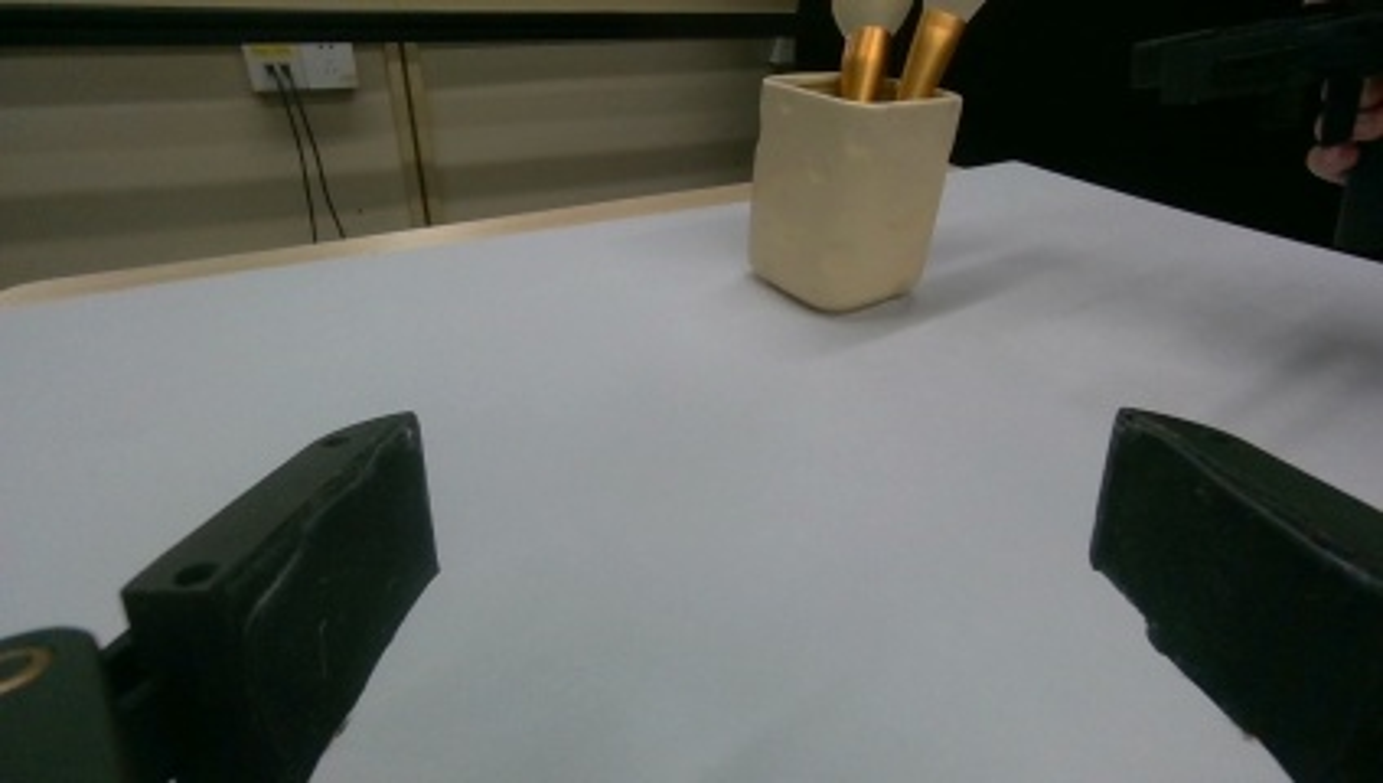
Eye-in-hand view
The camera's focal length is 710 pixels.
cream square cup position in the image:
(849, 190)
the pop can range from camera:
Not in frame
